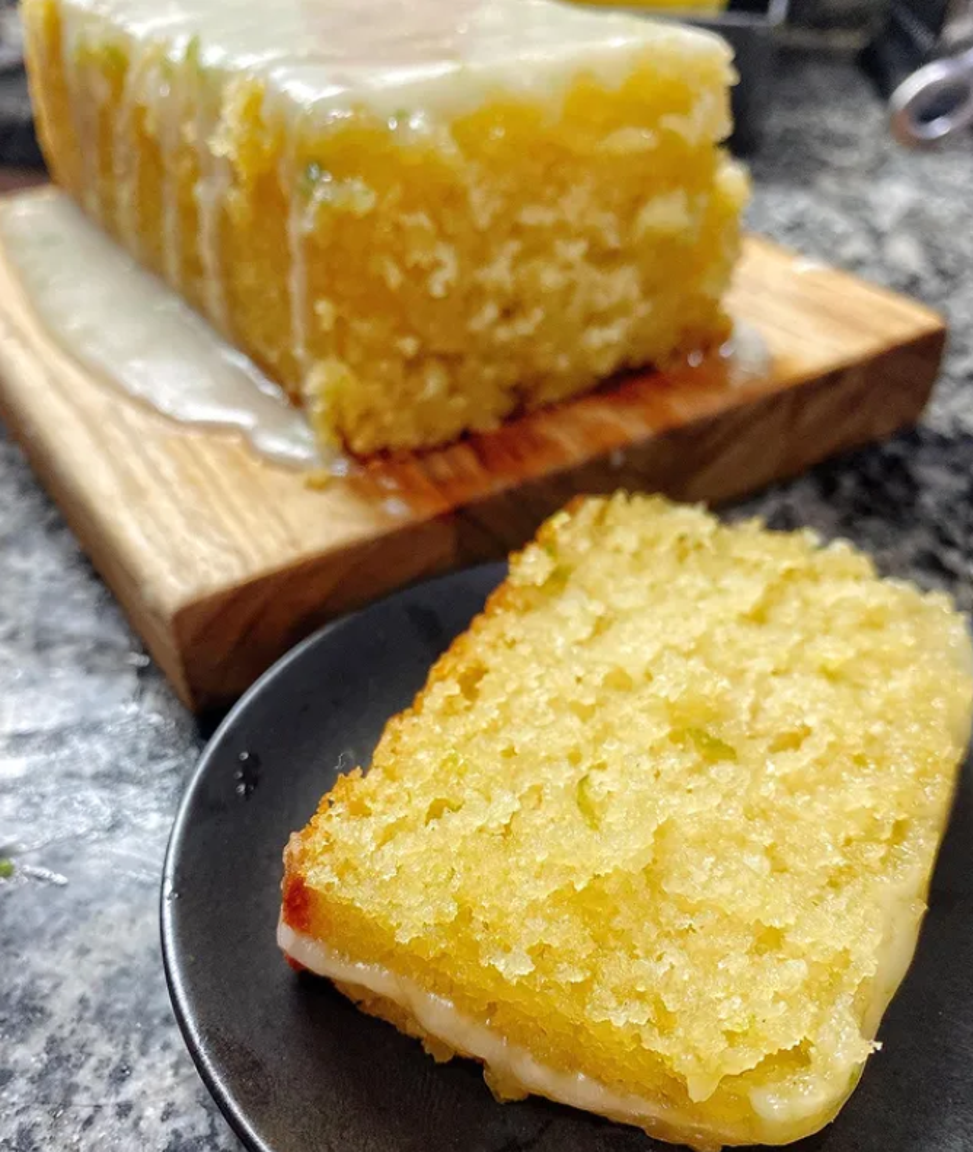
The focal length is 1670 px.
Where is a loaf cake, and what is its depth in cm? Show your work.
Pixel: (651, 827)
Endpoints: (401, 1026), (943, 600)
Span in the image = √((943 - 401)² + (1026 - 600)²) = 689 px
Physical span ≈ 9.0 cm
Distance from the camera = focal length · physical span / span in the image = 1670 · 9.0 / 689 = 21.8 cm
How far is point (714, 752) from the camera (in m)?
0.23
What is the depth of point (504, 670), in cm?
24.5
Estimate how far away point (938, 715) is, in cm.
23.6
